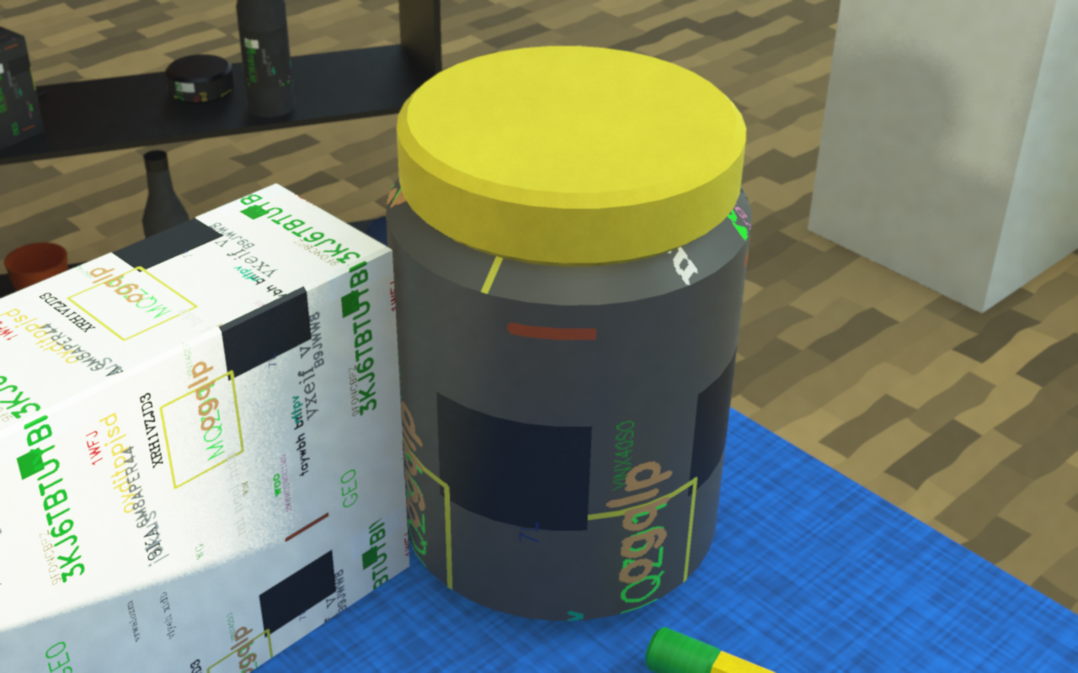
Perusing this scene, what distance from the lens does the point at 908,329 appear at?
6.249 ft

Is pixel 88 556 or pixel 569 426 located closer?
pixel 88 556

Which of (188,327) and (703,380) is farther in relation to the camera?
(703,380)

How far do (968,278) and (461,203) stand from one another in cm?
178.8

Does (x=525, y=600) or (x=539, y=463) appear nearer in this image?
(x=539, y=463)

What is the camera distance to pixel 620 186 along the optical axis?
0.241 m

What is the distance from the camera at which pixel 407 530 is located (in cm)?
30.6

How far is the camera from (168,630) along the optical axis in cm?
26.4

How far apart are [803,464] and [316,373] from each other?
0.448 feet

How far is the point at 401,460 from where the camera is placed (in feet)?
0.965

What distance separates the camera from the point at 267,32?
5.603 ft

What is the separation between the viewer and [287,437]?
265 mm

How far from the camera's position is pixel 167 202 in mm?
1801

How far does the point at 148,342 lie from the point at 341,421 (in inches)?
1.93

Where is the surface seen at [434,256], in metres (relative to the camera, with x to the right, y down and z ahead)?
(-0.019, -0.015, 0.256)

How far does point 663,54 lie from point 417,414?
8.014 feet

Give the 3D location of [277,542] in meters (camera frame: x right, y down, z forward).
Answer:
(-0.052, 0.041, 0.276)
